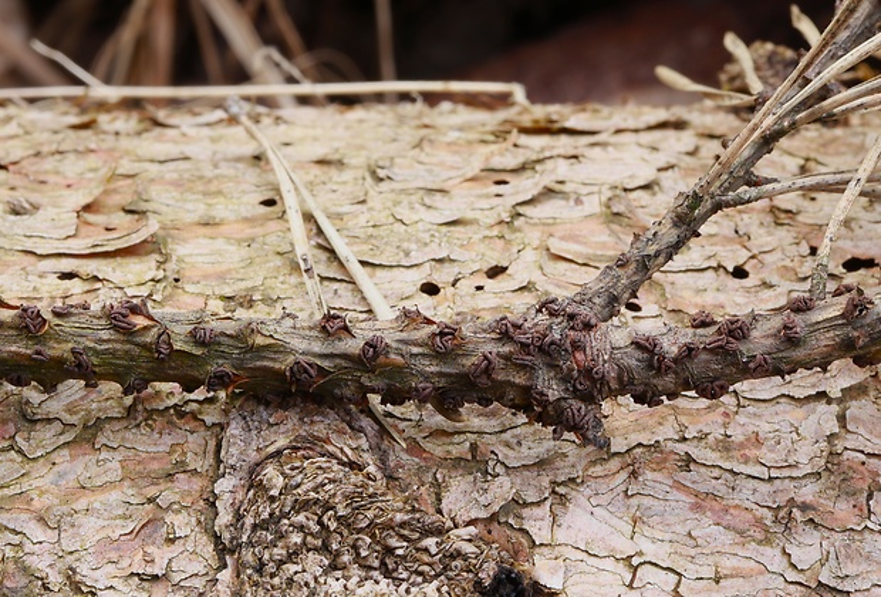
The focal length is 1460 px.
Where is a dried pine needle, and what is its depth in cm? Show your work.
Position in the image: (289, 206)
Opposite edges: (235, 98), (326, 312)
Apparent size = √((326 - 235)² + (312 - 98)²) = 233 px
True size ≈ 3.2 cm
Depth = focal length · true size / apparent size = 1460 · 3.2 / 233 = 20.1 cm
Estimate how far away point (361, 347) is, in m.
0.171
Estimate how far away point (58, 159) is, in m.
0.223
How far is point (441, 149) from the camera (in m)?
0.227
